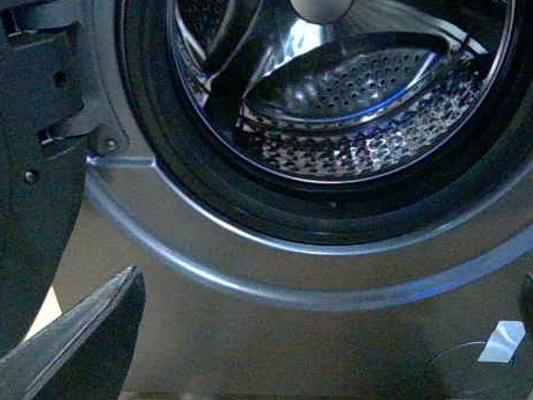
In which direction and by how much should the end effector translate sideways to align with the washing machine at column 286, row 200? Answer: Something like 0.3 in left.
If the hand keeps moving straight where it points, how far until the fingertips are level with the washing machine? Answer: Around 13.9 in forward.
